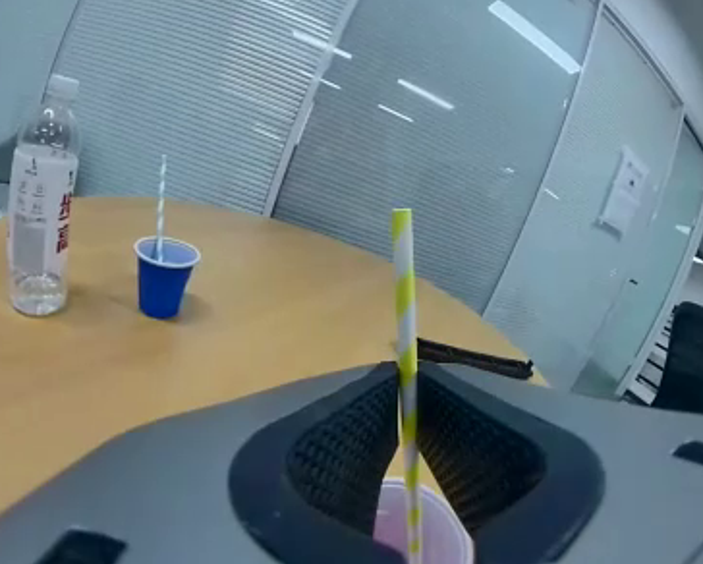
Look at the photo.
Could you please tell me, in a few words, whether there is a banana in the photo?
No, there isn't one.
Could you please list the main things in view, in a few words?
Bottle, two cups, two straws, table, gripper, glass partition
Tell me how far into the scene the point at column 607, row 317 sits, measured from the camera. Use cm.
154.8 cm
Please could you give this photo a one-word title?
Straws
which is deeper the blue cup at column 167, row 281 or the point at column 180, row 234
the point at column 180, row 234
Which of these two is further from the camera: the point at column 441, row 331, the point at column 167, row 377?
the point at column 441, row 331
